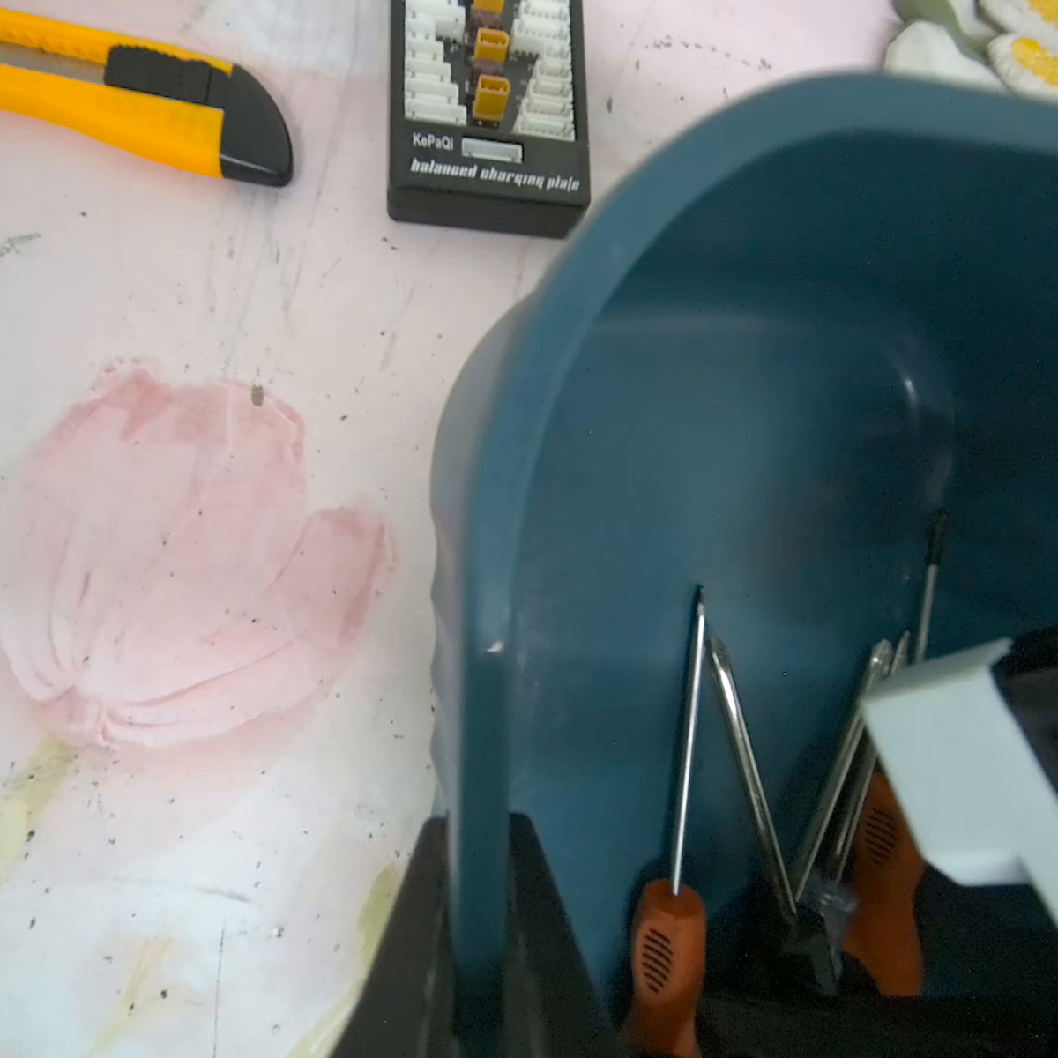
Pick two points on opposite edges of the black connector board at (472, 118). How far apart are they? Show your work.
Real span ≈ 6.8 cm
Endpoints: (389, 118), (586, 118)
Span in pixels = 586 − 389 = 197 px
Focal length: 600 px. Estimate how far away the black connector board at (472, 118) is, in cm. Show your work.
Distance from the camera = focal length × real span / span in pixels = 600 × 6.8 / 197 = 20.7 cm
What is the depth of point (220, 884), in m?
0.167
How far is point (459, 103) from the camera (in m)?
0.199
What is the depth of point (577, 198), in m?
0.199
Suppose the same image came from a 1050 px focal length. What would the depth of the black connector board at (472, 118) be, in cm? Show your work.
Distance from the camera = focal length × real span / span in pixels = 1050 × 6.8 / 197 = 36.2 cm
